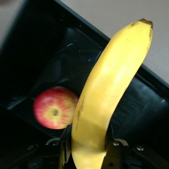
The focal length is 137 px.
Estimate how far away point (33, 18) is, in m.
0.191
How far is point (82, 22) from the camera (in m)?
0.188
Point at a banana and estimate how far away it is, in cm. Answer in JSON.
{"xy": [107, 98], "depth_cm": 11.8}
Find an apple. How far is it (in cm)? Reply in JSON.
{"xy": [55, 107], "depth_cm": 20.9}
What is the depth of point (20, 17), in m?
0.170
